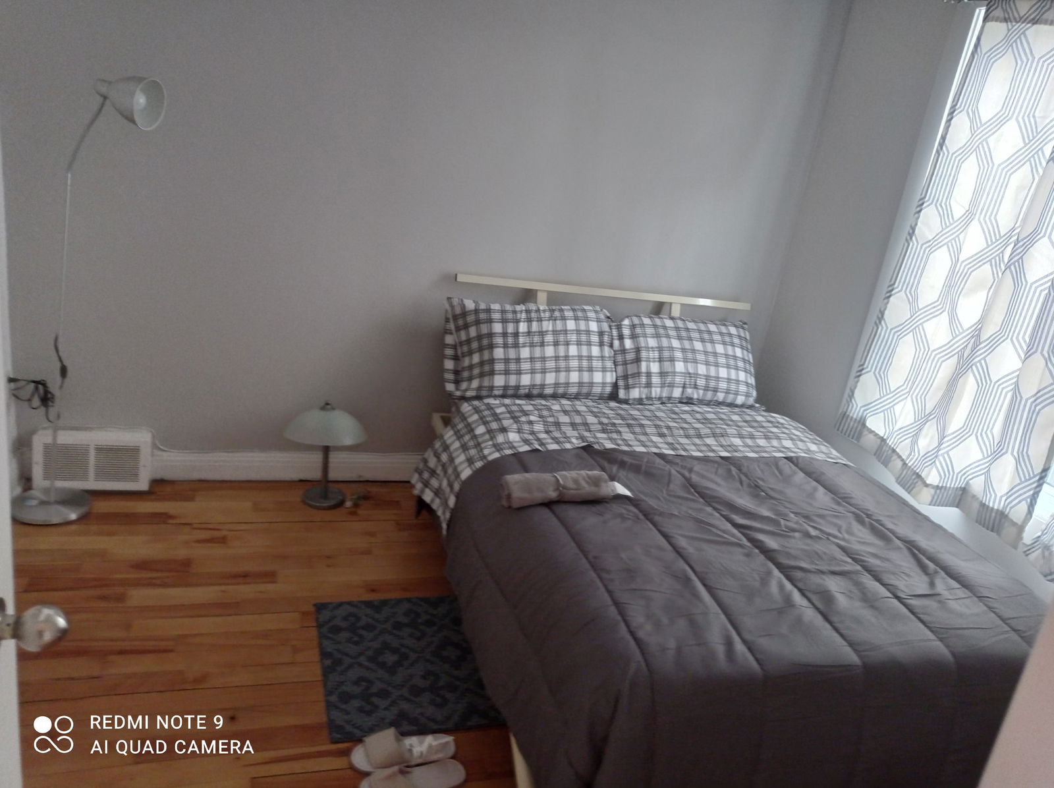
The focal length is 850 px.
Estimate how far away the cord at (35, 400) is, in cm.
290.5
